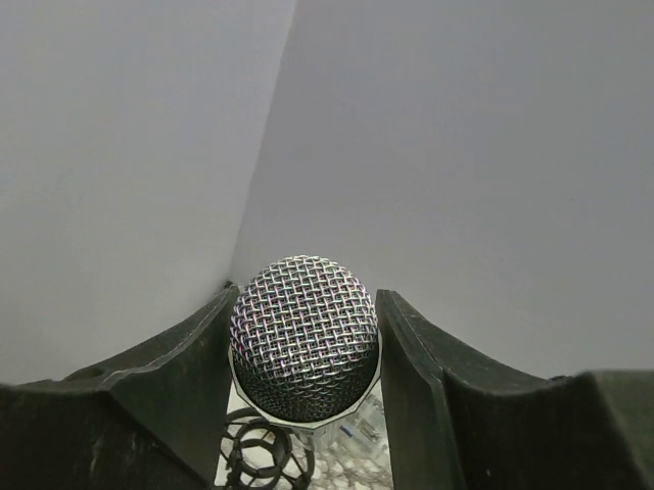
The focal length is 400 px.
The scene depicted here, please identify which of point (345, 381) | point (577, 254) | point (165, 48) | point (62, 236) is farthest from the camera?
point (577, 254)

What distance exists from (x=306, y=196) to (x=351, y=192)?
96mm

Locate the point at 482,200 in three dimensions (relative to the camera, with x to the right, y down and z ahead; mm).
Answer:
(284, -92, 740)

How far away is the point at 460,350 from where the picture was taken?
8.8 centimetres

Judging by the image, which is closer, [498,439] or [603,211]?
[498,439]

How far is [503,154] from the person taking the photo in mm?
694

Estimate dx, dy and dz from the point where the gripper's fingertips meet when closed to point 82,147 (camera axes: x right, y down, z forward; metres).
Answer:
(-0.216, -0.111, 0.207)

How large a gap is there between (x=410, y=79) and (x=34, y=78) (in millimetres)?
545

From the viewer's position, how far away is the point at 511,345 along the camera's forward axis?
0.871 m

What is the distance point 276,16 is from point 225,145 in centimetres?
21.7

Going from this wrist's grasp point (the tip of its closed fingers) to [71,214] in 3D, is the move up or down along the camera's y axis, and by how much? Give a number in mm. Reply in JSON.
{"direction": "up", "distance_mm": 52}

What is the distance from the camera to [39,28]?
0.935 feet

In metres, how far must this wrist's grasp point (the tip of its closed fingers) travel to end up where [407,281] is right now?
0.737

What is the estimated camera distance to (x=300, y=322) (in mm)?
107

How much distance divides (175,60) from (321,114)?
0.345 metres

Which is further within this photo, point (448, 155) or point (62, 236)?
point (448, 155)

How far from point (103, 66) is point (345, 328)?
36.4 centimetres

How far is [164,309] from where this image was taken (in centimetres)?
69.2

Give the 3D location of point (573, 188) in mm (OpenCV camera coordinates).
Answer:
(424, -107, 688)

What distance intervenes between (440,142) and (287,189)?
1.041 ft

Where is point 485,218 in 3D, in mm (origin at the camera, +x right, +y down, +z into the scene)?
(295, -59, 755)

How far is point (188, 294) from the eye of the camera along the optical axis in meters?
0.779

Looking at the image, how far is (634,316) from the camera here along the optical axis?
0.769 metres

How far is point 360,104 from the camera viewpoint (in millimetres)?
715

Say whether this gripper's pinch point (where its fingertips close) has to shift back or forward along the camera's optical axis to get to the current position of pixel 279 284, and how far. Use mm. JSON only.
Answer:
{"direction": "back", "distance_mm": 38}

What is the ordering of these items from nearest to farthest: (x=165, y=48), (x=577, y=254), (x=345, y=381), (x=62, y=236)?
(x=345, y=381)
(x=62, y=236)
(x=165, y=48)
(x=577, y=254)
